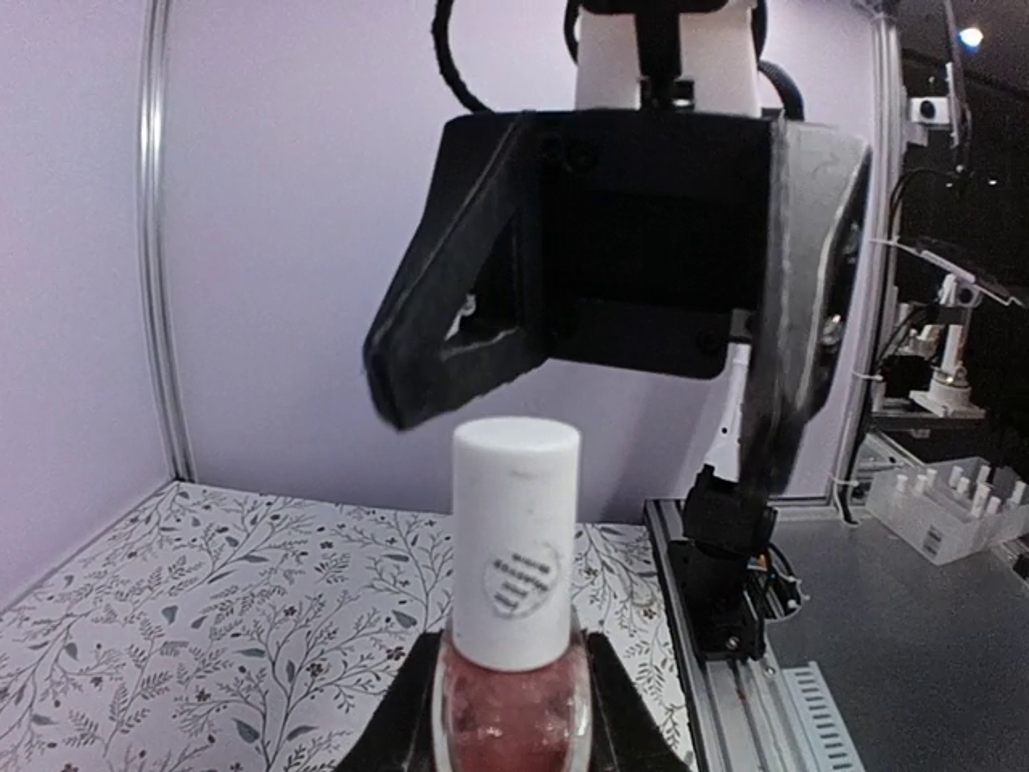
Input: how wide would u say the white cap at (516, 465) is
[inches]
Output: 0.6 inches
Input: Quick one: depth of the white cap at (516, 465), in inches?
Output: 2.3 inches
Input: Depth to the bottle, please. [inches]
Output: 2.4 inches
